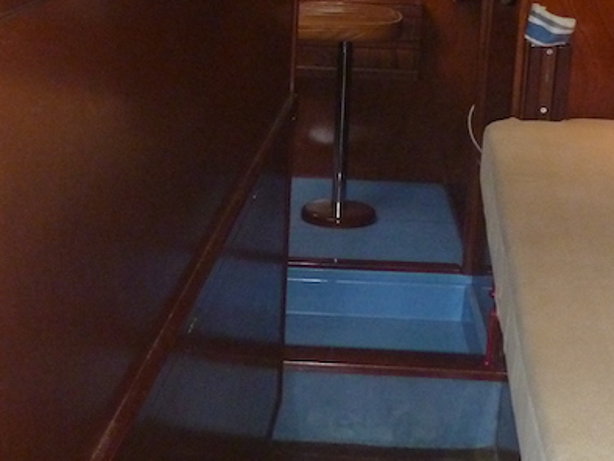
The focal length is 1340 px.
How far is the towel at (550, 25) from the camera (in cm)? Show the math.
Edge pixels: (526, 21), (571, 38)
Physical size ~ 9.8 cm
Size in pixels = sqrt((571 - 526)**2 + (38 - 21)**2) = 48 px
Distance = focal length * physical size / size in pixels = 1340 * 9.8 / 48 = 273.6 cm
